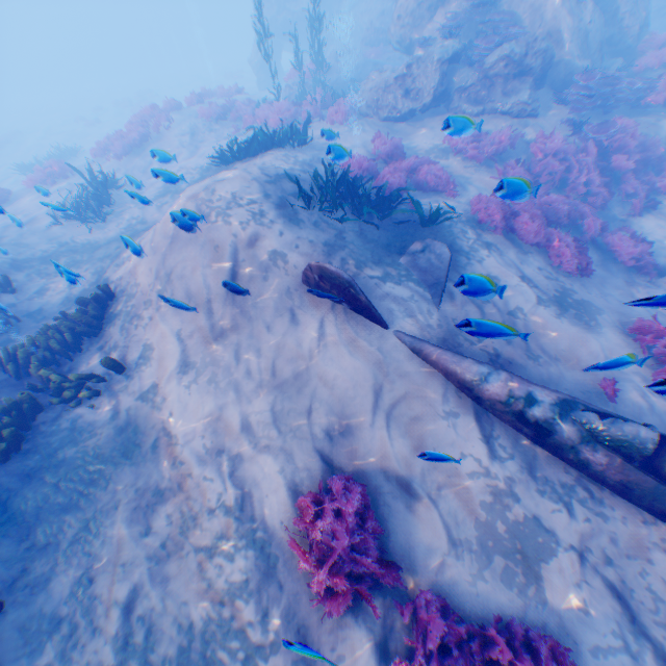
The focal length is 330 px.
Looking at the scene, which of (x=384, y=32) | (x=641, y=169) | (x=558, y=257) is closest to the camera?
(x=558, y=257)

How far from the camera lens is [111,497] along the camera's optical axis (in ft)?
17.5

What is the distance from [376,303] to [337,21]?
114ft

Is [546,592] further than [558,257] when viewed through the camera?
No

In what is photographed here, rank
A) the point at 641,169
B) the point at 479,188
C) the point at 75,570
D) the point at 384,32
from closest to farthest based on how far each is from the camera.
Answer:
the point at 75,570 < the point at 479,188 < the point at 641,169 < the point at 384,32

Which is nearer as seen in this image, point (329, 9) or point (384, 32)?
point (384, 32)

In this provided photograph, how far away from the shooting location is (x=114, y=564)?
4.79 metres

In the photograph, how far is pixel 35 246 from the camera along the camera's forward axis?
1132 cm

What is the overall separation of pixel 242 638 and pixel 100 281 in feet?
29.2

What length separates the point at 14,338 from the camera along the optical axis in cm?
823

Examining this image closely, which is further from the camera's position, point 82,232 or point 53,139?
point 53,139

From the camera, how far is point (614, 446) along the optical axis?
15.5ft

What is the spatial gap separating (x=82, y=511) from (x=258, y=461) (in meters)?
2.95

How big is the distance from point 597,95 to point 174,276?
609 inches

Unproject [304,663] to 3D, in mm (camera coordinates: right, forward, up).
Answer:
(-349, 4062, -4031)

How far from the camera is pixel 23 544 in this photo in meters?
5.14

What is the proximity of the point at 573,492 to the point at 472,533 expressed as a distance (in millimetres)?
1731

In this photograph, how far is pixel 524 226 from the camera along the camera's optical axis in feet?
28.0

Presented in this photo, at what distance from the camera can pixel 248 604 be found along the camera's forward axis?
4387 millimetres

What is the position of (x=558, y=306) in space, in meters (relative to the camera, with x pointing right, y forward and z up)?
(4.87, 7.20, 0.57)

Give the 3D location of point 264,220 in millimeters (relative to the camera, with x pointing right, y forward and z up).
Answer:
(-1498, 7316, 2481)

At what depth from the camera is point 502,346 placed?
644cm

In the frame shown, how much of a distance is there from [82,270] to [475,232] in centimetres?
1121
